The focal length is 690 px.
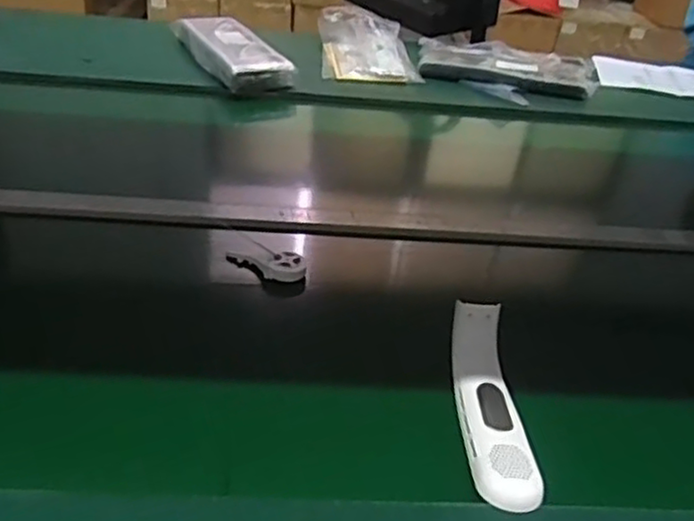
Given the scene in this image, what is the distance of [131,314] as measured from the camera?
1.498 meters

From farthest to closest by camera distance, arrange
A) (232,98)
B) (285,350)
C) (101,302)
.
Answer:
1. (285,350)
2. (101,302)
3. (232,98)

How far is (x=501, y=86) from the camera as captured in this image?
125.8cm

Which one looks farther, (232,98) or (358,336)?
(358,336)

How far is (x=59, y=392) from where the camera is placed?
65.8 cm

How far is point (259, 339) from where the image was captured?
1596mm

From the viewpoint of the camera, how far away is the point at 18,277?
4.471ft

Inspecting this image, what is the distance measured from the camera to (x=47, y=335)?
55.51 inches

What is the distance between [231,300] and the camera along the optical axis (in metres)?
1.569

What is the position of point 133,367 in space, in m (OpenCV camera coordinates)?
(-0.478, 0.240, 1.504)

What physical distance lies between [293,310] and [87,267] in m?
0.466

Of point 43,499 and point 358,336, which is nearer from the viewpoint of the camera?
point 43,499

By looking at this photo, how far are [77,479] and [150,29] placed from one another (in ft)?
3.079

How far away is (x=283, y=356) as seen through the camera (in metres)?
1.614

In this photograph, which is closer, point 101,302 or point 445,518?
point 445,518

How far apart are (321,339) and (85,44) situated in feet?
2.621

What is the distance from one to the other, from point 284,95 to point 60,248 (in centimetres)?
58.3

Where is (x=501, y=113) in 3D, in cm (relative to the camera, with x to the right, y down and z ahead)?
(26.6, -25.1, 122.2)

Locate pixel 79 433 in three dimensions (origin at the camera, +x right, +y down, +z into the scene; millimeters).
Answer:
(-266, 172, 664)

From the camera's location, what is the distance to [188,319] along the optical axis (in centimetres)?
154.3

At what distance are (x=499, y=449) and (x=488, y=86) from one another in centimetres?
86.8

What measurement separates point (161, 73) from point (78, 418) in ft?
2.380

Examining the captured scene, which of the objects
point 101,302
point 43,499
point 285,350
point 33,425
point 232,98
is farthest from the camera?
point 285,350
